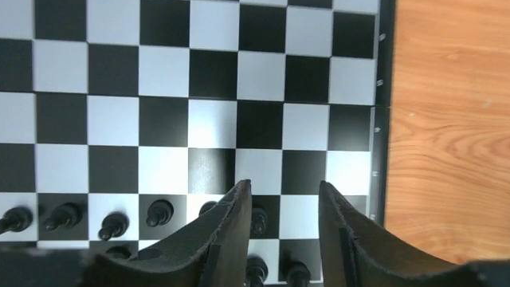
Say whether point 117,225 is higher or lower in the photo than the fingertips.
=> Point 117,225 is lower in the photo.
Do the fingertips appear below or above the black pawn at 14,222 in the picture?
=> In the picture, the fingertips are above the black pawn at 14,222.
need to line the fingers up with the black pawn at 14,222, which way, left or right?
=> I'm going with left.
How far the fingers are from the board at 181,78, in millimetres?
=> 119 millimetres away.
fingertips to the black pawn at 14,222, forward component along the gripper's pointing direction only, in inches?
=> Roughly 0.6 inches.
